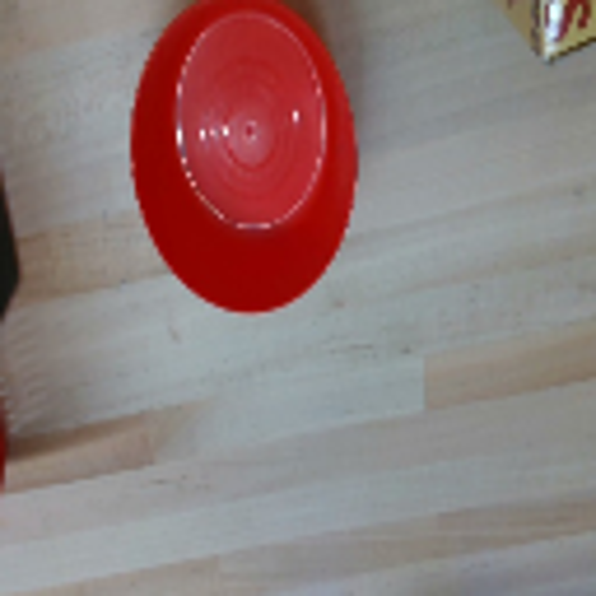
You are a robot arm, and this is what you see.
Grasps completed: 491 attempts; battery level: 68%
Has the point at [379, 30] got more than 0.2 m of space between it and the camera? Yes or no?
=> Yes.
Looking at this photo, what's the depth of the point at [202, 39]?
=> 0.309 m.
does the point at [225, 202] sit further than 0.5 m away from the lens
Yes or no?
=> No.
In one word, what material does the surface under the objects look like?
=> Wood
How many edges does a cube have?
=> A cube has 12 edges.
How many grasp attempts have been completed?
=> 491 grasp attempts have been completed.
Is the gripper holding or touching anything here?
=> It doesn't appear to be holding or touching anything in view.
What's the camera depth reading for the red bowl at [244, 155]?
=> 0.327 m.
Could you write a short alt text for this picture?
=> A shiny red rounded object seen from above, with other items partly cut off at the edges.
